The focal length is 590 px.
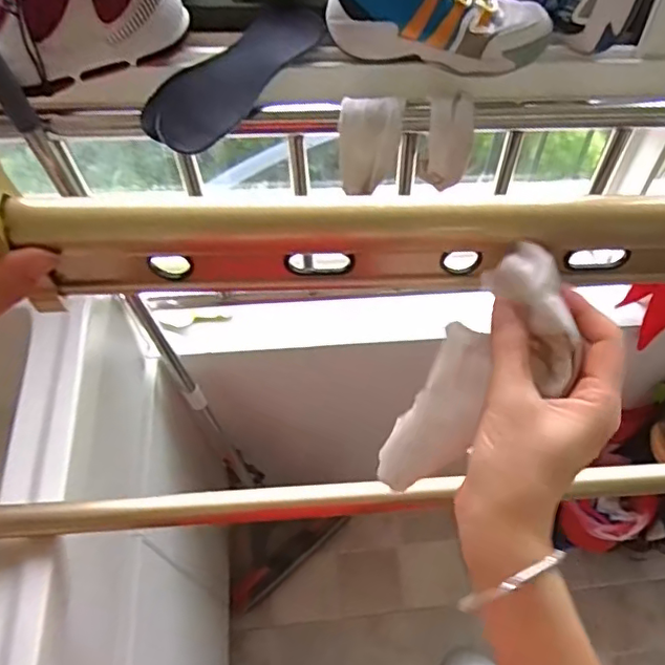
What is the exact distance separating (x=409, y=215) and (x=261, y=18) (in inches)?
21.49

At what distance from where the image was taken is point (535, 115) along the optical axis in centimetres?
71.1

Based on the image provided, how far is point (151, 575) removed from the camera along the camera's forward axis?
79.7 cm

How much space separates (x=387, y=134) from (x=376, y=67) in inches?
3.65

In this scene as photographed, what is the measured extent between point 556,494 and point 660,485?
37.1 cm

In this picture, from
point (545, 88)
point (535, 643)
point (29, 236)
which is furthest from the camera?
point (545, 88)

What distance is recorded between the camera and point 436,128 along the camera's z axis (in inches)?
27.08

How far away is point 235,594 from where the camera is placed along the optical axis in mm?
1309

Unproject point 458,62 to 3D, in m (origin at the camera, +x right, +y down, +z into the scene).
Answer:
(0.145, -0.293, 0.687)

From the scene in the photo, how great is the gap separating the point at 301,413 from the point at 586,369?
3.059 feet

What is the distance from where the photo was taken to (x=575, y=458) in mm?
255

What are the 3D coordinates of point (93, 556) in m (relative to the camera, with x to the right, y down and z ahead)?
(-0.245, 0.237, 0.629)

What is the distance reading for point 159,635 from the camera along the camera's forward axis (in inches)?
31.54

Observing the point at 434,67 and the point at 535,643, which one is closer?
the point at 535,643

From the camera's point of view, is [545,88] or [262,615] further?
[262,615]

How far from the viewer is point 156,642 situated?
78.6 cm

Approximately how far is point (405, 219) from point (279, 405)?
89.3 cm

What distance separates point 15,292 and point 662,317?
96.3 centimetres

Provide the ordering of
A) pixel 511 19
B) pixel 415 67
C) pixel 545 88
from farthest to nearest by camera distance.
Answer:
pixel 545 88
pixel 415 67
pixel 511 19

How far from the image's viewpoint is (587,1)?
661mm

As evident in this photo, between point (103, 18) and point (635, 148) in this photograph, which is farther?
point (635, 148)

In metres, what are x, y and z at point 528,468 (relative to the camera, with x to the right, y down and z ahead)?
(0.087, 0.061, 0.249)

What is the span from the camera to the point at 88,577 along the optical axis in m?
0.606
